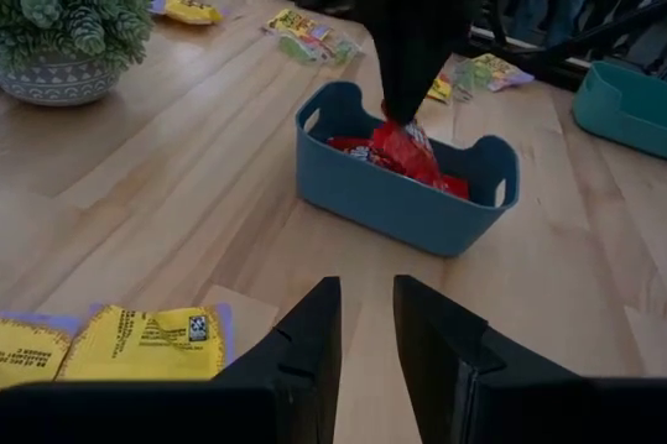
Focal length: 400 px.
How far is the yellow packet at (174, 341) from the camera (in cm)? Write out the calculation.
Actual size ≈ 7.3 cm
Edge pixels: (74, 341), (232, 341)
Apparent size = 232 − 74 = 158 px
Depth = focal length × actual size / apparent size = 400 × 7.3 / 158 = 18.5 cm
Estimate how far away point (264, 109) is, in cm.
38.0
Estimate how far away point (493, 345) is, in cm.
6.7
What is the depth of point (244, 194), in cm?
29.0
